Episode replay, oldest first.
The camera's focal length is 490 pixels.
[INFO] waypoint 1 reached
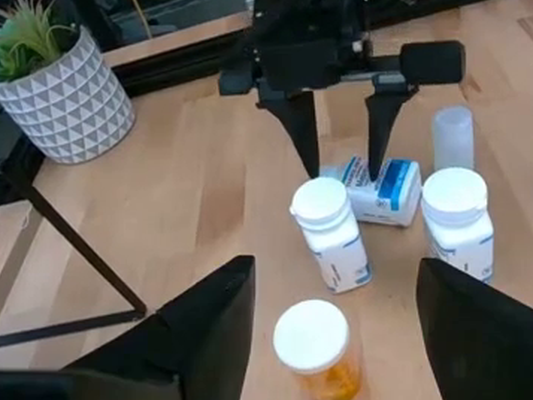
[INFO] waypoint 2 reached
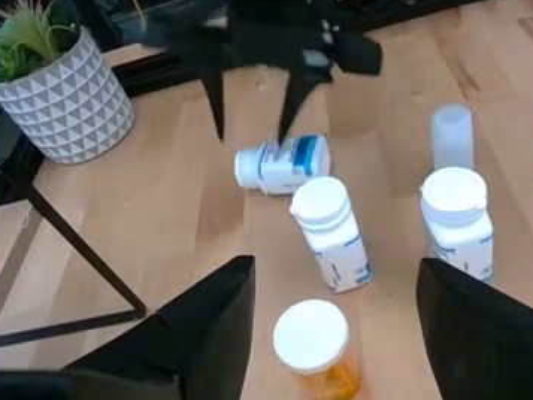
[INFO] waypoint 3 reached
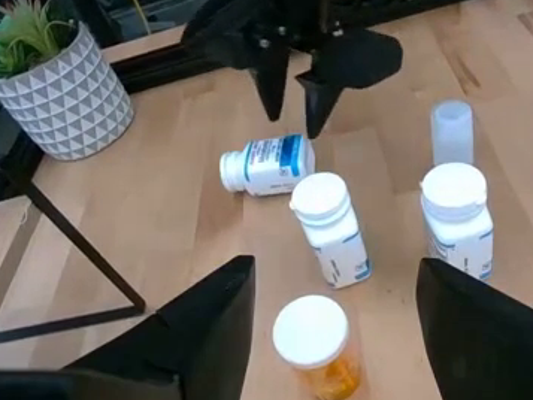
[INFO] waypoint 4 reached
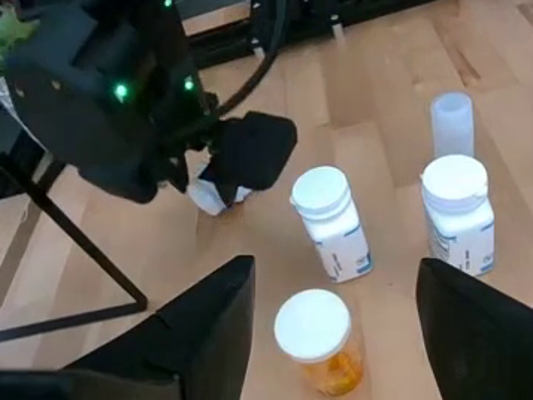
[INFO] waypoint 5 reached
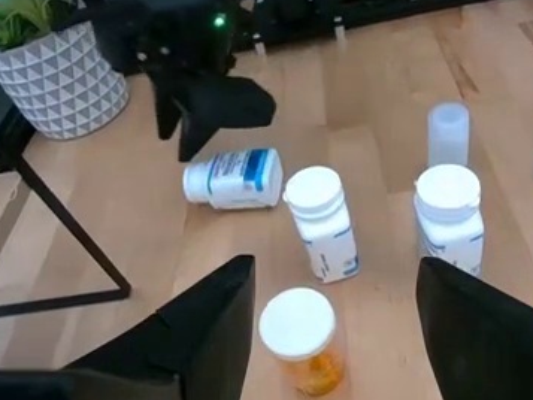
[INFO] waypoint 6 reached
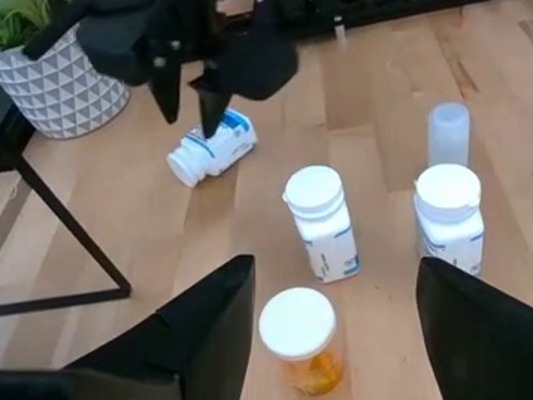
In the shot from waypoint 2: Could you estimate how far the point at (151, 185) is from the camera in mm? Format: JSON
{"value_mm": 553}
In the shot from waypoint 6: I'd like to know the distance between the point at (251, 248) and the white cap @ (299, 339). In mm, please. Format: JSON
{"value_mm": 152}
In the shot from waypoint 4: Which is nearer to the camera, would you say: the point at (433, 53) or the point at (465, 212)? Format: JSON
{"value": "point at (465, 212)"}
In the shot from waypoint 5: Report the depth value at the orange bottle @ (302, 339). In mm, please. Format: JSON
{"value_mm": 278}
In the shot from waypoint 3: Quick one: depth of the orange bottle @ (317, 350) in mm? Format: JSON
{"value_mm": 276}
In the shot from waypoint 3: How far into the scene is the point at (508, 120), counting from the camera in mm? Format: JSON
{"value_mm": 441}
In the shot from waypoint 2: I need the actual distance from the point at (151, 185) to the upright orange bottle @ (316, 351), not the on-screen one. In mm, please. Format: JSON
{"value_mm": 333}
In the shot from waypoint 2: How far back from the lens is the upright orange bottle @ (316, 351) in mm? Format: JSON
{"value_mm": 278}
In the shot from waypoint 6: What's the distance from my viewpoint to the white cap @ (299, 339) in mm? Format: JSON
{"value_mm": 278}
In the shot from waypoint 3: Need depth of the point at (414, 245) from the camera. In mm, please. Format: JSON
{"value_mm": 380}
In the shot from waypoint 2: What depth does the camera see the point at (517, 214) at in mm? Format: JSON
{"value_mm": 371}
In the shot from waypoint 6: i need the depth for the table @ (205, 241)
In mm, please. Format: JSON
{"value_mm": 444}
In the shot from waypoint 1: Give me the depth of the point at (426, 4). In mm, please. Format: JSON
{"value_mm": 619}
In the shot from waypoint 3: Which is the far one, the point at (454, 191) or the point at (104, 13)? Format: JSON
{"value": "point at (104, 13)"}
